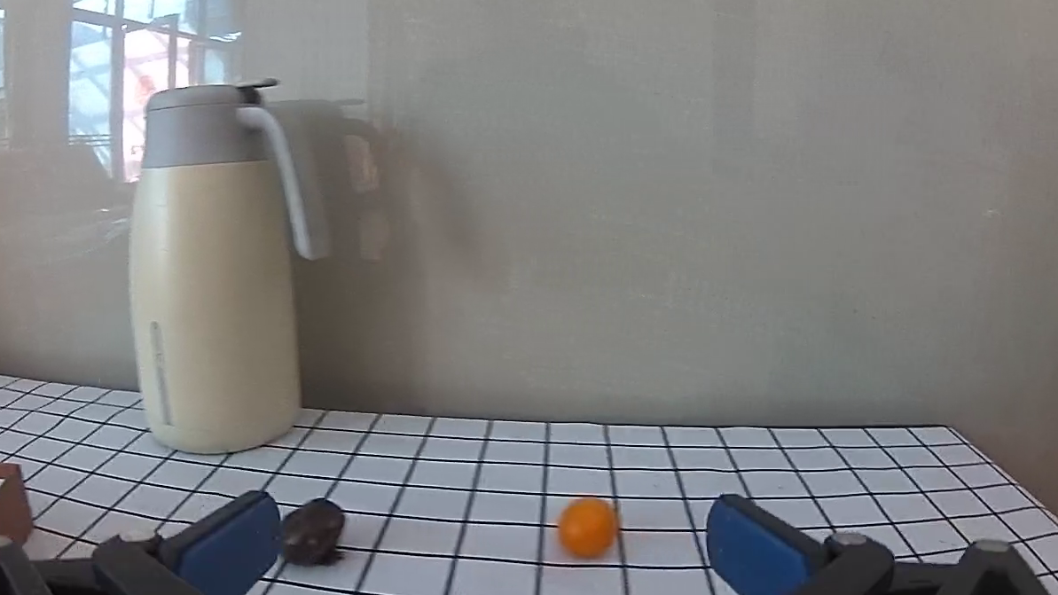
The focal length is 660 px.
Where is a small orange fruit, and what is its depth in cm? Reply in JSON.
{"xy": [588, 528], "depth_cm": 34.9}
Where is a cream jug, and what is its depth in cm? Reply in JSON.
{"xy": [215, 291], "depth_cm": 43.5}
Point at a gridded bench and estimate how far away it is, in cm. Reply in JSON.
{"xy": [477, 592], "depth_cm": 32.7}
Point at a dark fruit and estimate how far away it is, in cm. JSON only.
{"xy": [313, 532], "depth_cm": 33.5}
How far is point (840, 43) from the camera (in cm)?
46.7
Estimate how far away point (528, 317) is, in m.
0.554
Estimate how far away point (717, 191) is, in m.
0.512
